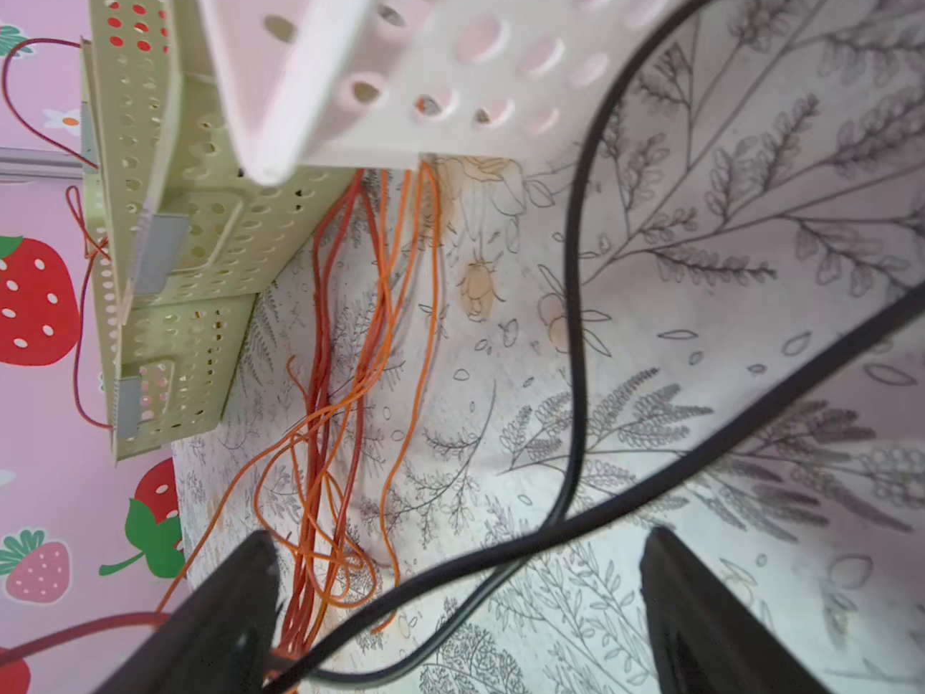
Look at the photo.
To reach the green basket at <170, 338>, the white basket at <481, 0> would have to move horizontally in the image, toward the left.
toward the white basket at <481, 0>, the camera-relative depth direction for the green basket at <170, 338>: closer
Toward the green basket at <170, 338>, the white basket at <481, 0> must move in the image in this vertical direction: down.
